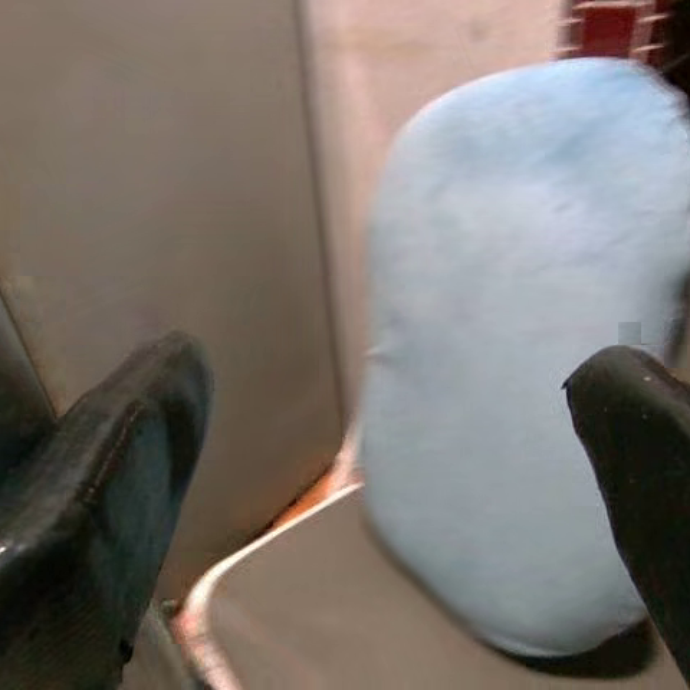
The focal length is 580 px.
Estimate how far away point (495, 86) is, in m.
0.431
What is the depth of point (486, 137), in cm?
42.8
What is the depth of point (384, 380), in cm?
50.1
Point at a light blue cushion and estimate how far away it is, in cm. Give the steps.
Location: (538, 219)
Endpoints: (475, 632), (560, 62)
Size in the image = √((560 − 475)² + (632 − 62)²) = 576 px
Physical size ≈ 42.2 cm
Distance = focal length × physical size ÷ size in the image = 580 × 42.2 ÷ 576 = 42.5 cm
